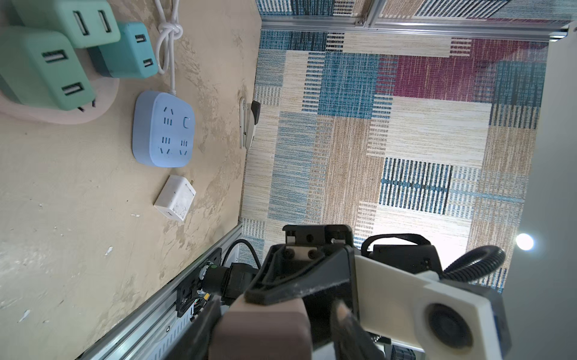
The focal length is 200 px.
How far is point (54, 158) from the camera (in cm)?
18.9
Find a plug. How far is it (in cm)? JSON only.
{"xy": [45, 80], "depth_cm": 11.9}
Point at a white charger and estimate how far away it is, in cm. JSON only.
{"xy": [173, 203], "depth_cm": 32.3}
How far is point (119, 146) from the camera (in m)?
0.252
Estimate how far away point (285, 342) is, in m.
0.079
